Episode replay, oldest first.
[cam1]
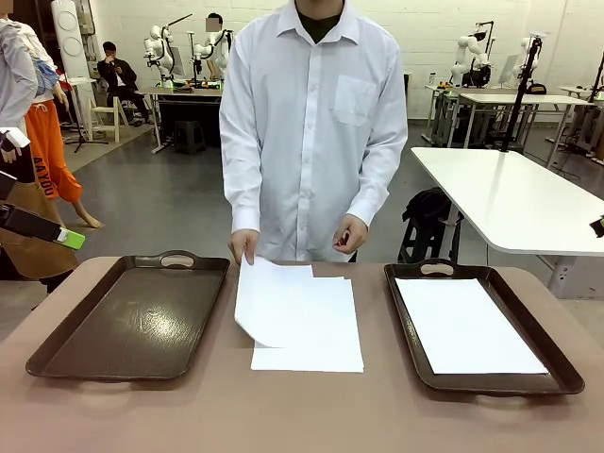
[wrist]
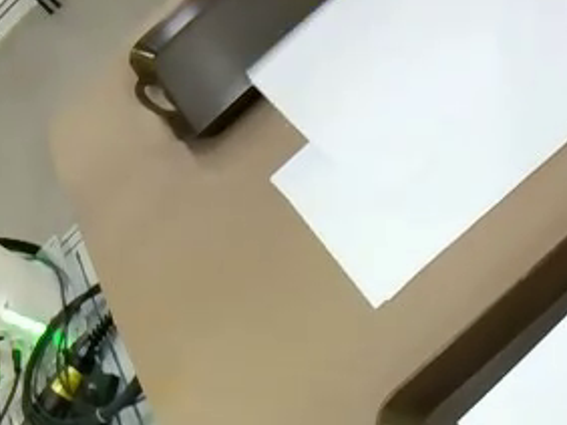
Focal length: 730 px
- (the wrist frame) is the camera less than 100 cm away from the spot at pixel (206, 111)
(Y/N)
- Y
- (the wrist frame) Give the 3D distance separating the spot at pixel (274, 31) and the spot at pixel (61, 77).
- 273.1 cm
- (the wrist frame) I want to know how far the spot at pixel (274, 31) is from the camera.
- 85.8 cm
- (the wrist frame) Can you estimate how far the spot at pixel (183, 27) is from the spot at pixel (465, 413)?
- 70.2 cm
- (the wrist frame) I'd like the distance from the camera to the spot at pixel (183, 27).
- 98.6 cm
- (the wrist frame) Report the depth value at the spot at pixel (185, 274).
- 71.3 cm
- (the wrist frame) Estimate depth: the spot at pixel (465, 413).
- 46.7 cm
